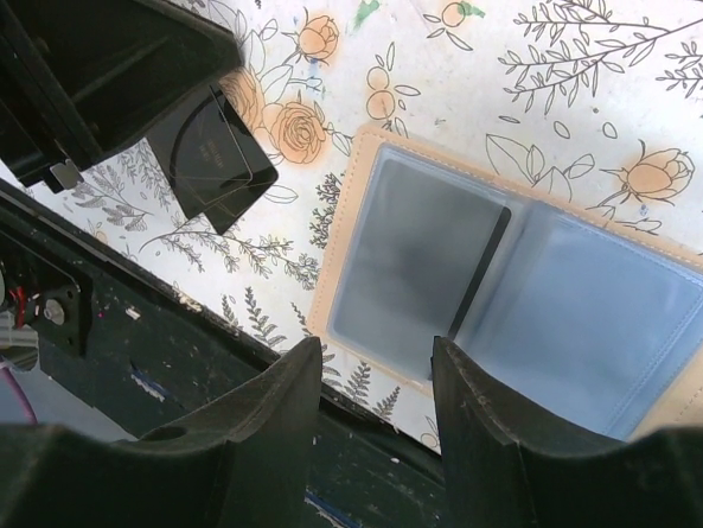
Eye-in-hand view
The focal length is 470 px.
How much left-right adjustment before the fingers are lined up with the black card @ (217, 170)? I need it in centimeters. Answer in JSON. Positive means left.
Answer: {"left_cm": 8.1}
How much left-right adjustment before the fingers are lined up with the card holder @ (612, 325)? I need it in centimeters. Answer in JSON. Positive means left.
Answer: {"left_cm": -8.5}
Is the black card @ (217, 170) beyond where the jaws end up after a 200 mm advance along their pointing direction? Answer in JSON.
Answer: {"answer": false}
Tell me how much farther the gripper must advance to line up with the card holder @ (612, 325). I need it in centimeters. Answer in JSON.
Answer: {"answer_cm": 1.6}
